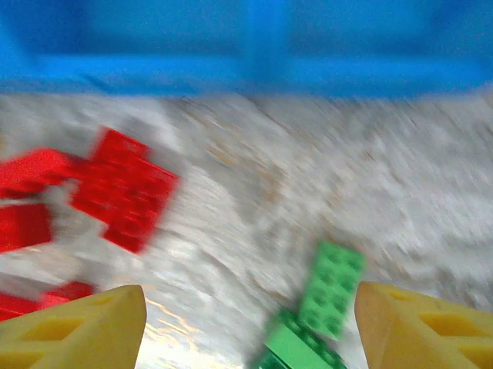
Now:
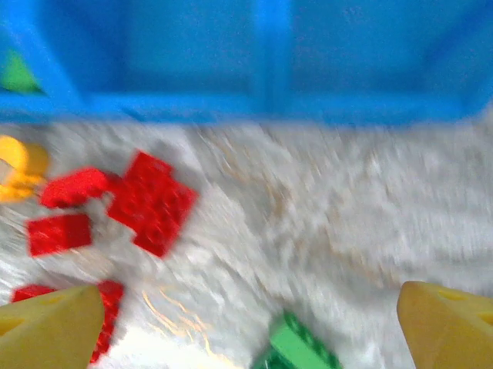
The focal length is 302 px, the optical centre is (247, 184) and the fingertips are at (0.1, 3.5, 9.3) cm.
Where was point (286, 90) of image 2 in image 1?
[280, 52]
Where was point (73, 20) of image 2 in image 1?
out of view
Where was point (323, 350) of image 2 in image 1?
[325, 350]
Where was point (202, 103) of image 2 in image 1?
[181, 69]
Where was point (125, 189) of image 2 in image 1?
[92, 174]
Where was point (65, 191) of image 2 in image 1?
[17, 177]
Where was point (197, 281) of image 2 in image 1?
[180, 279]
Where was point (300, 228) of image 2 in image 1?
[296, 215]
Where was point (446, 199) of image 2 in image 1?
[455, 178]
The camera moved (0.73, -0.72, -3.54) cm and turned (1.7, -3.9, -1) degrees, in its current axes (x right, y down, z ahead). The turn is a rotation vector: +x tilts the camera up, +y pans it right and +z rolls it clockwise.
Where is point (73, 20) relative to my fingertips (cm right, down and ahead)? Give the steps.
Match in image 1: out of view, so can't triangulate
Depth: about 20.8 cm
Right of the camera: about -12.2 cm
Down from the camera: about -11.5 cm
Offset = (right, down, depth) - fingertips = (-12.2, -11.5, 20.8) - (0.1, 3.5, 9.3) = (-12.3, -15.0, 11.5) cm
If I closed now, would that point be between the fingertips? no
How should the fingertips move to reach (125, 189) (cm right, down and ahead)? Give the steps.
Match in image 1: (92, 174)
Lens distortion: small
Without the rotation = (92, 174) rotated by (-1.7, 3.9, 1) degrees = (117, 181)
Disparity in x = 117 - 125 = -8 px, too small to triangulate
Depth: about 26.0 cm
Right of the camera = (x - centre x) * depth / focal length = (125 - 247) * 26.0 / 302 = -10.5 cm
Down from the camera = (y - centre y) * depth / focal length = (189 - 184) * 26.0 / 302 = 0.4 cm
Offset = (right, down, depth) - fingertips = (-10.5, 0.4, 26.0) - (0.1, 3.5, 9.3) = (-10.6, -3.1, 16.7) cm
If I closed now, would that point be between the fingertips? no
